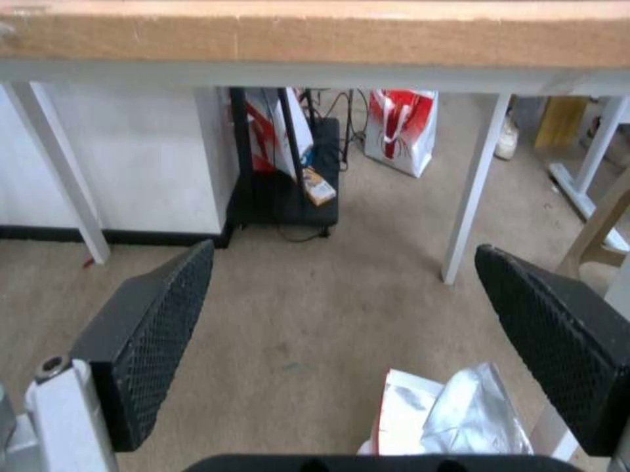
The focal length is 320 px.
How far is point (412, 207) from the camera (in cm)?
135.3
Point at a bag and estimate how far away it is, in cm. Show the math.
Pixel: (403, 115)
Opposite edges: (366, 128), (435, 135)
Apparent size = sqrt((435 - 366)**2 + (135 - 128)**2) = 69 px
Real size ~ 32.6 cm
Distance = focal length * real size / apparent size = 320 * 32.6 / 69 = 151.2 cm
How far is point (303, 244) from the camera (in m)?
1.201
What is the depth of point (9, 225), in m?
1.174
